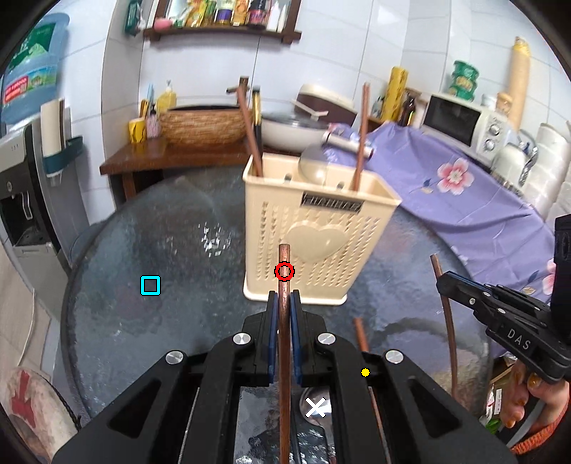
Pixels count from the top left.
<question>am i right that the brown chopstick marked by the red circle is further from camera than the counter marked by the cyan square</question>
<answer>Nope</answer>
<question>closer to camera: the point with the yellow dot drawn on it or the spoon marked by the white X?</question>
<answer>point with the yellow dot drawn on it</answer>
